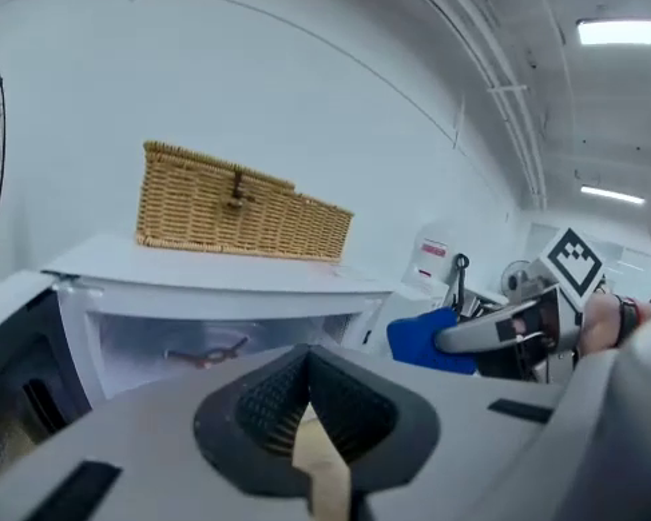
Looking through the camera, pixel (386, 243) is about 59.1 inches away.
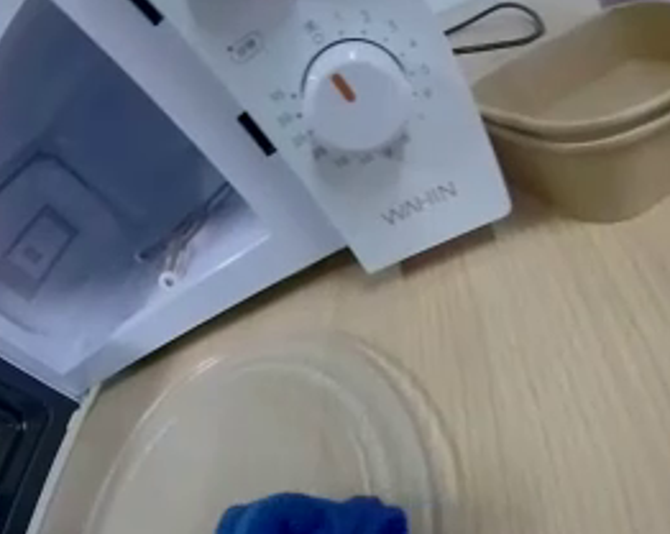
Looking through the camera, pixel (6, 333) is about 11.6 inches away.
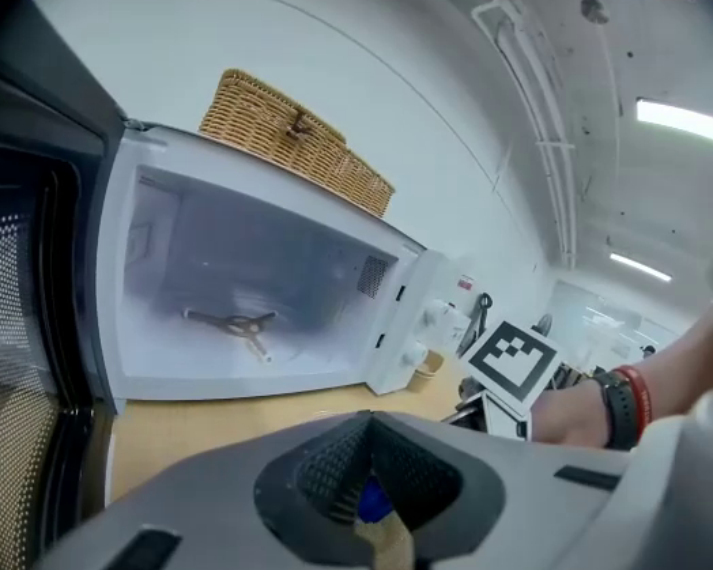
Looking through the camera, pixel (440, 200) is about 57.4 inches away.
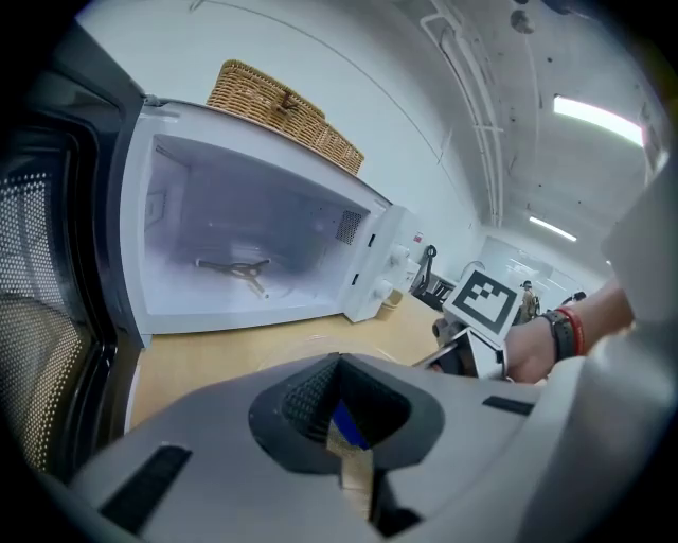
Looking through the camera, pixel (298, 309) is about 9.9 inches away.
